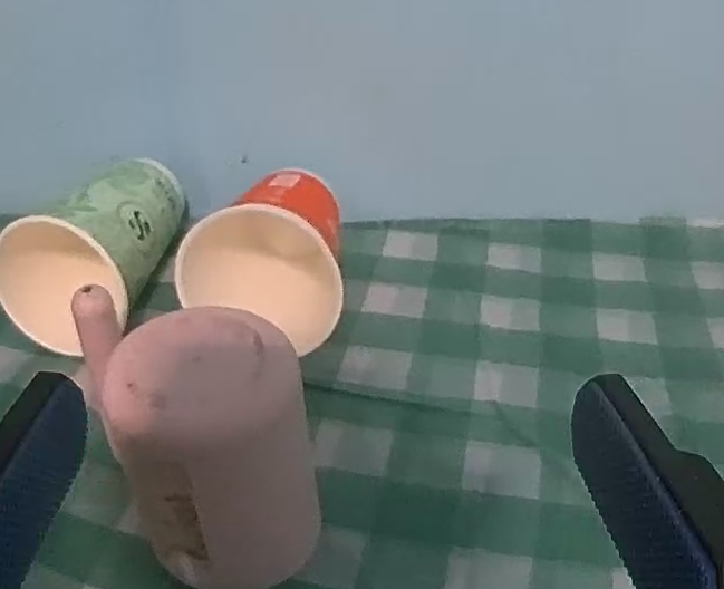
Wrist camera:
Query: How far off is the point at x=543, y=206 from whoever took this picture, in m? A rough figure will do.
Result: 0.46 m
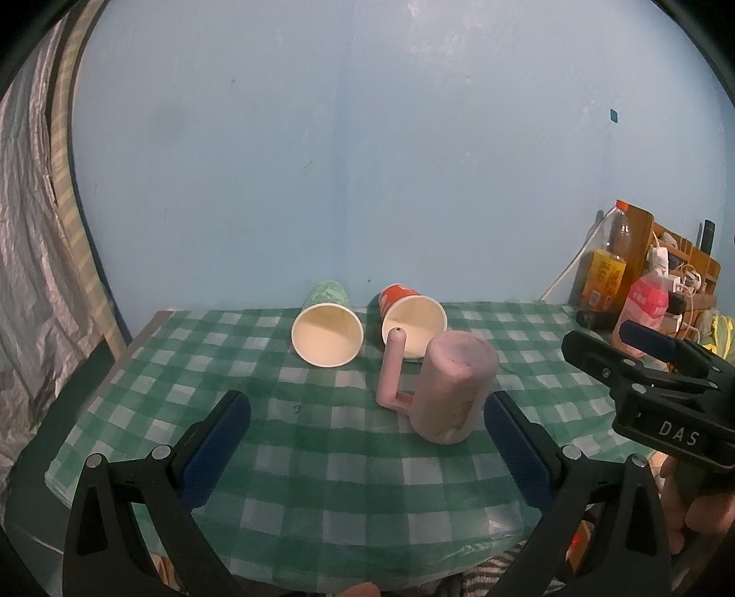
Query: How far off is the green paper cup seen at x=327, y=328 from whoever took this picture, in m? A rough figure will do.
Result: 0.38 m
